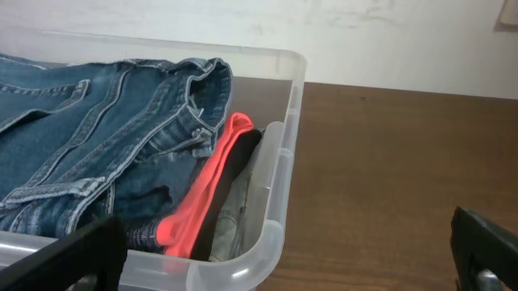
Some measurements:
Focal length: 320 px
The gripper needs to line up with the denim at [154, 136]; what side-to-side move does that take?

88 mm to the left.

Is the container at [268, 69] positioned less than 400 mm from the arm's fingertips? Return a boolean.

True

After going 320 mm forward, am I still short of the denim at [154, 136]? Return a boolean.

False

